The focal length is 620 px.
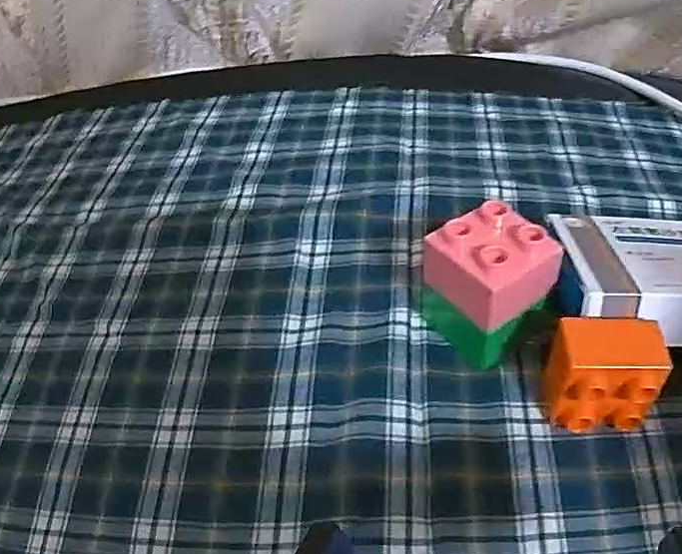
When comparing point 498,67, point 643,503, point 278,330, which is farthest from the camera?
point 498,67

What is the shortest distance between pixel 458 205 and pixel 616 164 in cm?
9.2

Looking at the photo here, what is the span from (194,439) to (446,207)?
0.452ft

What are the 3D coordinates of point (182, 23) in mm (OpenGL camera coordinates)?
(-106, 158, -355)

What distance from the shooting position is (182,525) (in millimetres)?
164

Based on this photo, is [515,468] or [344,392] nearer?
[515,468]

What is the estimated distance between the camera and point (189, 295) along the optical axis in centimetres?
23.1

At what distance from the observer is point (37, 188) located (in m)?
0.30

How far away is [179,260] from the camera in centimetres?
24.6

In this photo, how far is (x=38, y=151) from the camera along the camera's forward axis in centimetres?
32.9

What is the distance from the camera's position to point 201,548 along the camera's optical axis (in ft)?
0.52

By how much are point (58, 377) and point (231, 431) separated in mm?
75

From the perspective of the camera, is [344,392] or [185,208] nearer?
[344,392]

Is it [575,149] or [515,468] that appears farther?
[575,149]

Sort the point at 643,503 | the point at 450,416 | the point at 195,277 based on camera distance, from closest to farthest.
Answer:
the point at 643,503 < the point at 450,416 < the point at 195,277

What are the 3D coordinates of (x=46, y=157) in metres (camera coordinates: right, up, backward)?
(-0.173, 0.073, -0.323)

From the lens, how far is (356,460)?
174 mm

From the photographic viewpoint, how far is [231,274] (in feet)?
0.78

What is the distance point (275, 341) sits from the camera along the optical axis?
211 millimetres

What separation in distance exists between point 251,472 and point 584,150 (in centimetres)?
22.3

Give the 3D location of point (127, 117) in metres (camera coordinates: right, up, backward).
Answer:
(-0.130, 0.096, -0.344)

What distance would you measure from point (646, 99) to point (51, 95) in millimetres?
390

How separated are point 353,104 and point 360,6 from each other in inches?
2.61
